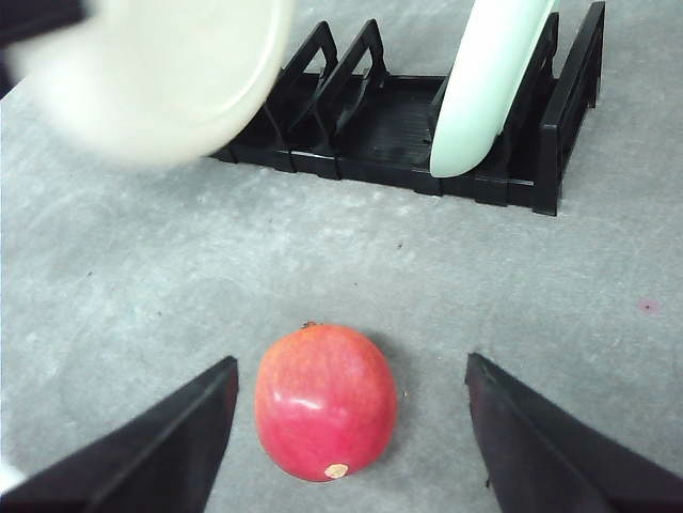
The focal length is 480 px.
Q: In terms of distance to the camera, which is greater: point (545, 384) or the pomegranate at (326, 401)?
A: point (545, 384)
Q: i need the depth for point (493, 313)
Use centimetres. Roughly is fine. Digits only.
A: 30
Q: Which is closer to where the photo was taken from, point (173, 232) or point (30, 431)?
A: point (30, 431)
